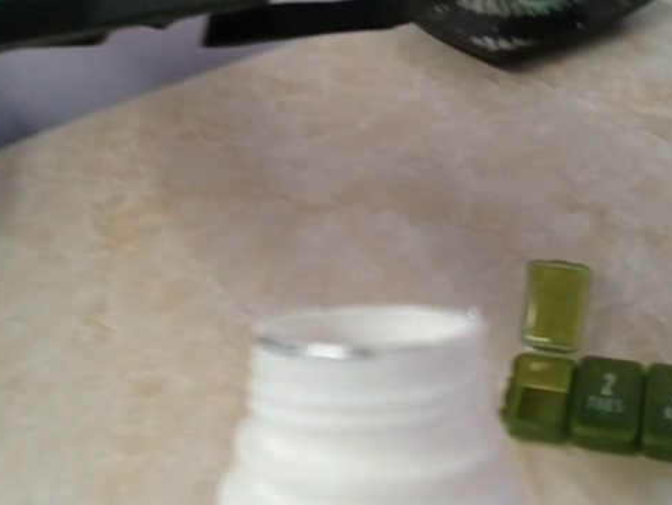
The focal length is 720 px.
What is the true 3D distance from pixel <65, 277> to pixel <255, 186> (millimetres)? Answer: Around 147 mm.
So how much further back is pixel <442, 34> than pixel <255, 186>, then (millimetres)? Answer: Around 109 mm.
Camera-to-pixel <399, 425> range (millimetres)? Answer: Around 63 mm.
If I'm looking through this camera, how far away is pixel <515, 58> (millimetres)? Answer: Around 564 mm.
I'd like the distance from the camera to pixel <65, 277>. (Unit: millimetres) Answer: Around 472 mm.
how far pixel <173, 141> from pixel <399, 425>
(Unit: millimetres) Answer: Around 558 mm.
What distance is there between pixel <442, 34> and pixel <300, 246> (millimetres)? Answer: Around 283 mm.
